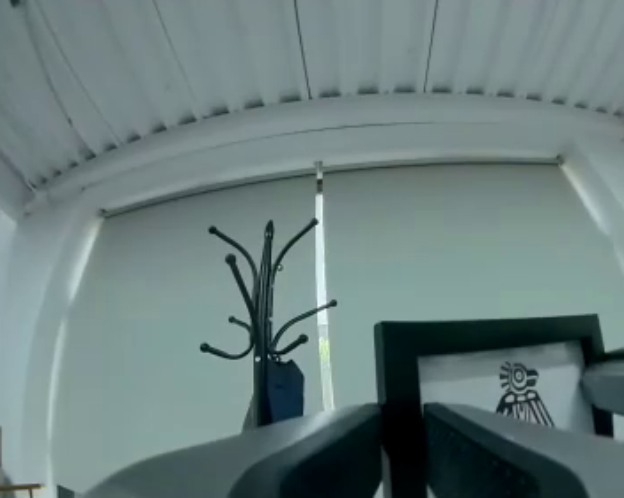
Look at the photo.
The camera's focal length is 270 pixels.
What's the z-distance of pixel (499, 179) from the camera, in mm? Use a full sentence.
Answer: Pixel (499, 179) appears at a camera distance of 1321 mm.
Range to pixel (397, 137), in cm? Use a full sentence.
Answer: Along the camera's viewing axis, pixel (397, 137) is 146.4 cm out.
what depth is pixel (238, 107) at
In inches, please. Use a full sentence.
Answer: The camera sees pixel (238, 107) at a depth of 64.8 in.
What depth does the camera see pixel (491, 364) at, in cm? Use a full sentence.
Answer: From the viewpoint of this photo, pixel (491, 364) is 9.8 cm away.
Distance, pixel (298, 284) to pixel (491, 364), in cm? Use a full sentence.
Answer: The vector from pixel (298, 284) to pixel (491, 364) has a length of 115.8 cm.
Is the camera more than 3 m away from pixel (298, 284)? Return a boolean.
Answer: False
